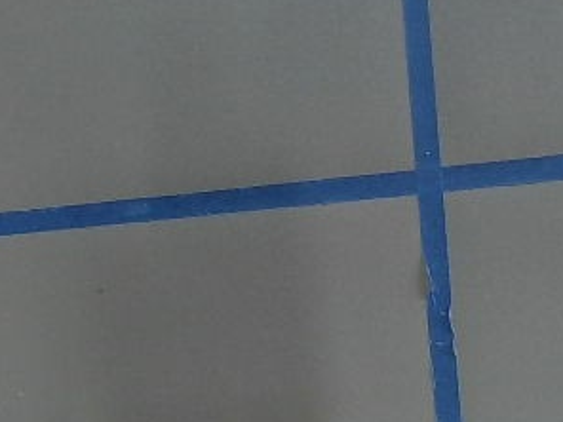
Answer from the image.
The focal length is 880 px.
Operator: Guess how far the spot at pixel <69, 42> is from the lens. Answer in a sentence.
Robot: From the lens, the spot at pixel <69, 42> is about 37.8 cm away.
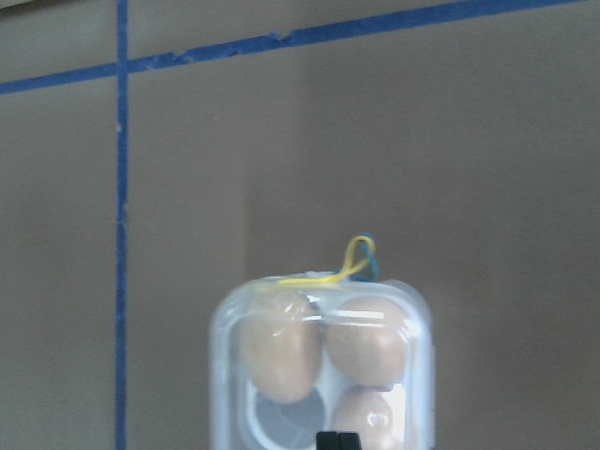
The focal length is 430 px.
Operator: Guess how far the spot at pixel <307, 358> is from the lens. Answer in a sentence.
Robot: From the lens, the spot at pixel <307, 358> is about 23.3 cm away.
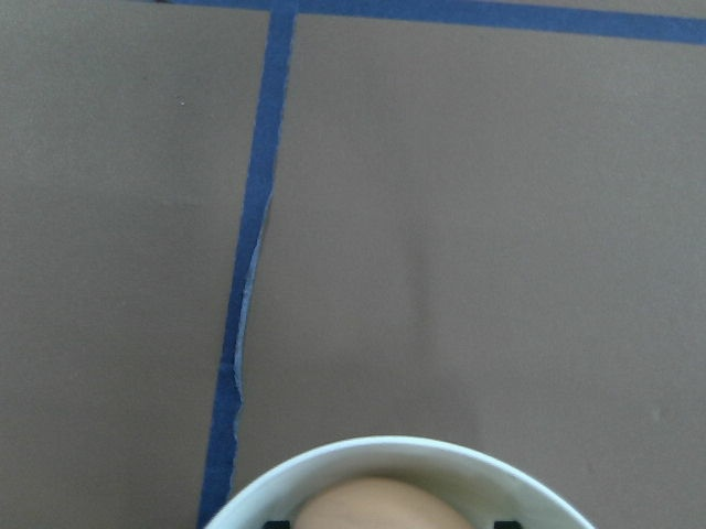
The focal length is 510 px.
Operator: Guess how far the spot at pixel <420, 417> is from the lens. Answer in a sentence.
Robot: From the lens, the spot at pixel <420, 417> is about 17.3 cm away.
